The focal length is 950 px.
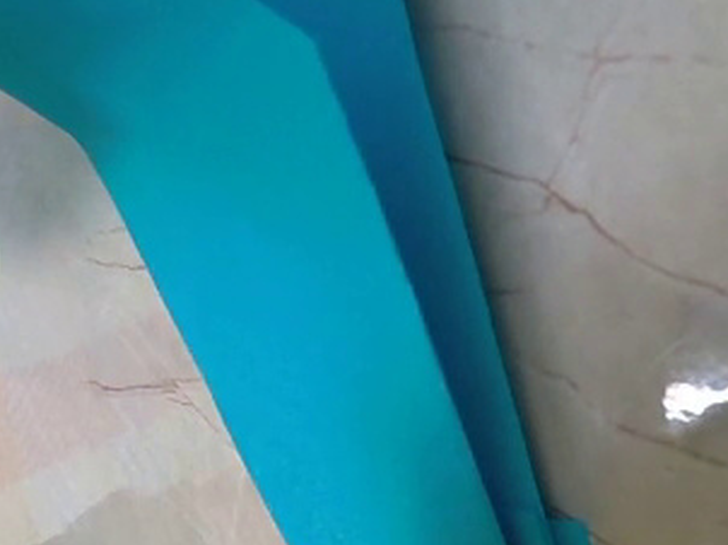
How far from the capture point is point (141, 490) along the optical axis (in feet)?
0.438

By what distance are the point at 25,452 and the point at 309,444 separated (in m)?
0.099

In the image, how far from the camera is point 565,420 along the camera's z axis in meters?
0.067

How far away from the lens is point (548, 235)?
2.52 inches

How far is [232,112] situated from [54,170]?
55mm

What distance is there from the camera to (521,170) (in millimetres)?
64

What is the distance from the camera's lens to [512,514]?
0.230 feet

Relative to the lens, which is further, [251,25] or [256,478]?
[256,478]

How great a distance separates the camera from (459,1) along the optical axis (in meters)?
0.065

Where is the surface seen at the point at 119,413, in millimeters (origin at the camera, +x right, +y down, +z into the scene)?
(-34, 20, 131)

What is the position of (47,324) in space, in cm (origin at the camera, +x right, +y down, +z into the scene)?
(-4.7, 0.8, 14.2)

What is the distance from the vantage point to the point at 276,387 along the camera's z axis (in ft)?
0.292

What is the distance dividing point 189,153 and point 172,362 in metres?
0.038

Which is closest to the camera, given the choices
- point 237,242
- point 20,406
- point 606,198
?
point 606,198

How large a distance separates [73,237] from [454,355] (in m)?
0.071

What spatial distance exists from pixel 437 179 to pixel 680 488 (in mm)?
27

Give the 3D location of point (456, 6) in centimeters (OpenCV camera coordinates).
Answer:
(0.6, -1.8, 6.5)

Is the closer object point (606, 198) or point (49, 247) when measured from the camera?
point (606, 198)

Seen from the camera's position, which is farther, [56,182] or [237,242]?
[56,182]

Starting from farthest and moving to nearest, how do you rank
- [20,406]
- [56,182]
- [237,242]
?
[20,406]
[56,182]
[237,242]

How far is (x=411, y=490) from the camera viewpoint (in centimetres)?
7.8

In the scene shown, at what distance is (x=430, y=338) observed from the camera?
0.069 metres
